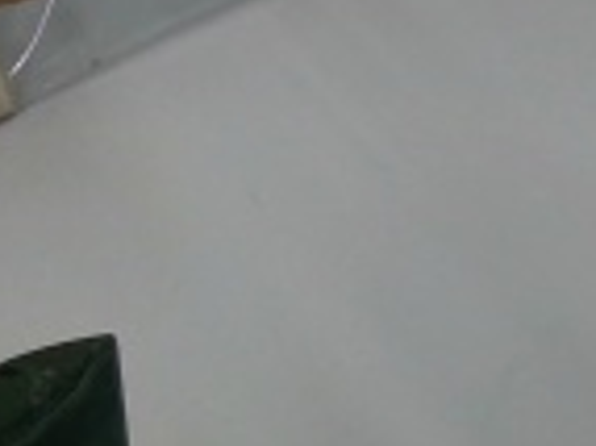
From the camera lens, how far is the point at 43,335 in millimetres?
220

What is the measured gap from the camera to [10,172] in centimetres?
25.3

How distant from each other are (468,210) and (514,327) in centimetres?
3.5

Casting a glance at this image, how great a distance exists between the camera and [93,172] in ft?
0.816

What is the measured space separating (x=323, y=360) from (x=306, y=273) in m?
0.024

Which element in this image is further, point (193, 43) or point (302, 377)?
point (193, 43)

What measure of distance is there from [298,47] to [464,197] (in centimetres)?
7.2

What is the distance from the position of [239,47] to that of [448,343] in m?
0.113

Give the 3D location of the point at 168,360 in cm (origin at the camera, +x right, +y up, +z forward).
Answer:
(-2.8, -3.1, 21.1)

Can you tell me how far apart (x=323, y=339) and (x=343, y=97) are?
0.075 m

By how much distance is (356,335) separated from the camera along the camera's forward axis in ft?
0.676

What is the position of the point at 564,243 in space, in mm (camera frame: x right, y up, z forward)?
(64, -5, 212)

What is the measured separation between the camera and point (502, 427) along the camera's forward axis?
18.7cm

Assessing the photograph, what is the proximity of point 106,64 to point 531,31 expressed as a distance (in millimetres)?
120

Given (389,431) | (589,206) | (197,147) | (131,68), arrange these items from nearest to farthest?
(389,431) < (589,206) < (197,147) < (131,68)

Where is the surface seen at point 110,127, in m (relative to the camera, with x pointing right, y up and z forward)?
(-0.048, 0.025, 0.258)

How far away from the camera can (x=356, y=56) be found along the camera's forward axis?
0.858 ft

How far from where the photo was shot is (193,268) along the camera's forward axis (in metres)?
0.225

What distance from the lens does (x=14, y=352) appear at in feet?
0.716

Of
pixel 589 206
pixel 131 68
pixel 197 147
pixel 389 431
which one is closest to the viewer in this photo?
pixel 389 431

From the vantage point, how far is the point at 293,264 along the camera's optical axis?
221 mm

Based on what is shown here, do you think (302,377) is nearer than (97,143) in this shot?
Yes
